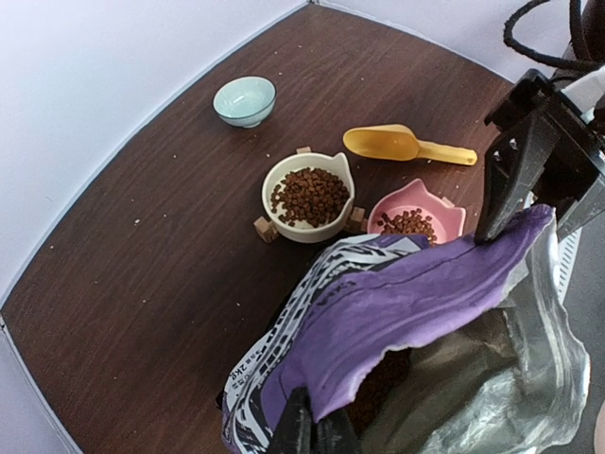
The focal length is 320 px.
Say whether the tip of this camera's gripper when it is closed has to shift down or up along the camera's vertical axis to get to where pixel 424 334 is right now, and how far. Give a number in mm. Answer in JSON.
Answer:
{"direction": "up", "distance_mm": 25}

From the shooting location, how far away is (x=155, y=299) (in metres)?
0.43

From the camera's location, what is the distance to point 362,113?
1.812ft

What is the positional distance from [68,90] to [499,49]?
0.92 metres

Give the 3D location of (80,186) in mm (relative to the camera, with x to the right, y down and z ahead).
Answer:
(-472, -103, 531)

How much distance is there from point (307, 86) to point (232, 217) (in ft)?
1.03

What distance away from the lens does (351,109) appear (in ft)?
1.83

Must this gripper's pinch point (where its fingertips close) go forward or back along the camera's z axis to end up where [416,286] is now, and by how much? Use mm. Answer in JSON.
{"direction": "forward", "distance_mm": 33}

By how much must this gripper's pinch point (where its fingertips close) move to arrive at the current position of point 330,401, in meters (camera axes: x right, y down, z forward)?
(0.004, -0.011, -0.020)

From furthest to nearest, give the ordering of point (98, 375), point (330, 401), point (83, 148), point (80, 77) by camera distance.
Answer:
point (83, 148) → point (80, 77) → point (98, 375) → point (330, 401)

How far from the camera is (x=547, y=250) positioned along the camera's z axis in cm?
12.9

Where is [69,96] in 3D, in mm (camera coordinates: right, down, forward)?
(-435, -252, 421)

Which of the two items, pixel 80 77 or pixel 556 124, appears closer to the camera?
pixel 556 124

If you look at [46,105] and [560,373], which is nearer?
[560,373]

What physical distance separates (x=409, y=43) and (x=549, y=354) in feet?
2.45

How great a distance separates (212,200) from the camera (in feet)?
1.62

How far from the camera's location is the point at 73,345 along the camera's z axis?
1.324 ft

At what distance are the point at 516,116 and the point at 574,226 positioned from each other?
77mm

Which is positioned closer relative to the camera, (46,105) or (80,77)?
(46,105)

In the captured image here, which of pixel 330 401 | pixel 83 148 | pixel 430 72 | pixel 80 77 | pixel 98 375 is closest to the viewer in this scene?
pixel 330 401

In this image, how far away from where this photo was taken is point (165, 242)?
46.8 centimetres

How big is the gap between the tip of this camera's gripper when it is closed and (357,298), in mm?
40

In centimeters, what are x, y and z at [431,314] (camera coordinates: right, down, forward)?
(3.8, 2.4, 9.4)

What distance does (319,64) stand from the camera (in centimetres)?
61.8

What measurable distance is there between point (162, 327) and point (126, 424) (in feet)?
0.53

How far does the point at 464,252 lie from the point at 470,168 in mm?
414

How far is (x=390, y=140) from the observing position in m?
0.46
